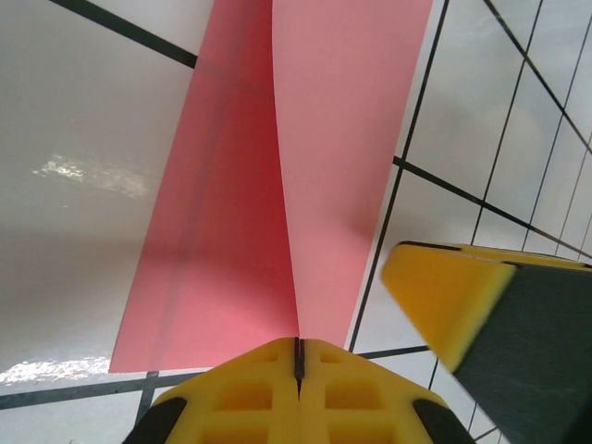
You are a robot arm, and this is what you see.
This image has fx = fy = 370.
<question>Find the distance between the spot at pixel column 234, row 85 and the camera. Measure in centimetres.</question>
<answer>That's 11.5 centimetres.</answer>
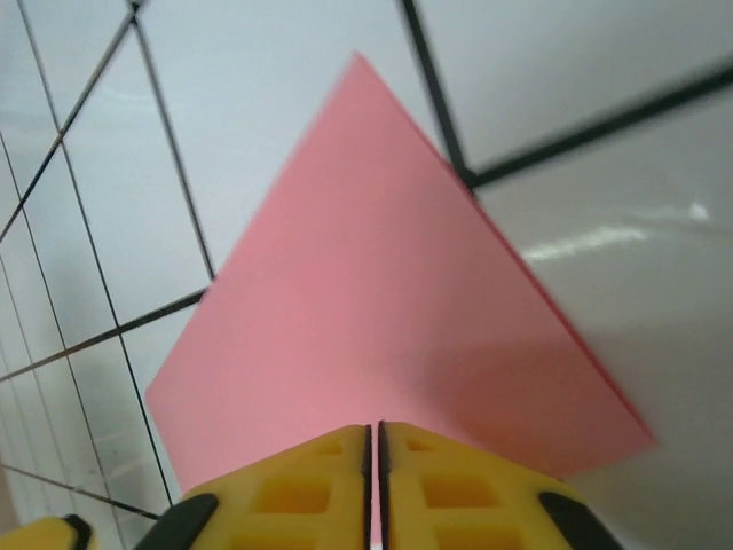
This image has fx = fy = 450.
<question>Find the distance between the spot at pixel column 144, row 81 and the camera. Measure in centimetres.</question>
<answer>That's 15.9 centimetres.</answer>
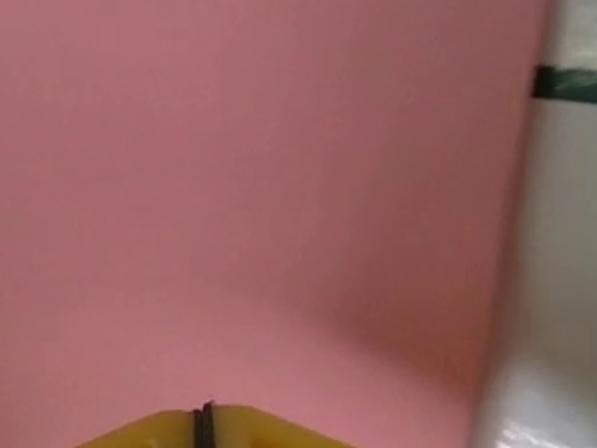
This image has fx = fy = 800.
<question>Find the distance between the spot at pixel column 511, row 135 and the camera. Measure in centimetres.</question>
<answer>That's 10.2 centimetres.</answer>
